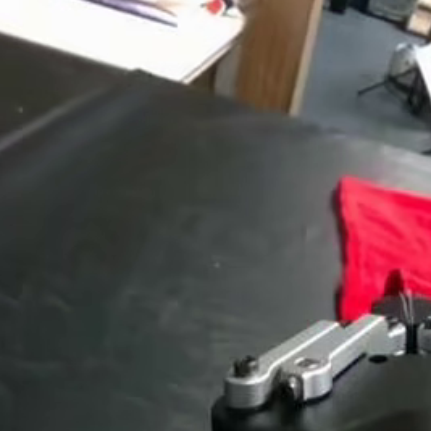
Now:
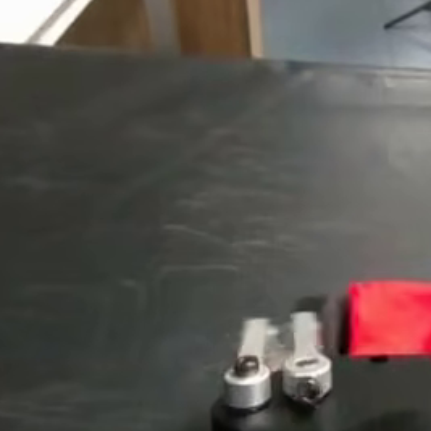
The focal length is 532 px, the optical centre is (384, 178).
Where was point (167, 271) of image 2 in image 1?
[260, 192]
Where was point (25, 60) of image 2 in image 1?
[179, 92]
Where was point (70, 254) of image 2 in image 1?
[214, 174]
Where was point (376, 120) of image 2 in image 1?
[373, 165]
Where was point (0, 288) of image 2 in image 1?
[183, 177]
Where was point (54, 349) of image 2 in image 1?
[209, 203]
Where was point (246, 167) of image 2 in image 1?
[301, 166]
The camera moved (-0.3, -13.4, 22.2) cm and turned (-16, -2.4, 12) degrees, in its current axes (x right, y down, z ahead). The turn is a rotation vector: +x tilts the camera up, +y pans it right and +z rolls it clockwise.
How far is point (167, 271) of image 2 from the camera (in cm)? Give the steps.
In image 1: (260, 192)
Lens distortion: small
With the camera's turn undone = (260, 192) rotated by (16, 2.4, -12) degrees = (270, 66)
Disparity in y = 66 − 271 = -205 px
Pixels from centre = 66 − 178 = -112 px
Depth = (focal length × move down − pixels from centre × move ahead) ÷ disparity = (532 × (-13.4) − (-112) × 22.2) ÷ (-205) = (-7128.8 − (-2486.4)) ÷ (-205) = -4642.4 ÷ (-205) = 22.6 cm
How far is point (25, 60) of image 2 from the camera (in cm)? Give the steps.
In image 1: (179, 92)
Lens distortion: too large to triangulate
Estimated depth ≈ 33.3 cm
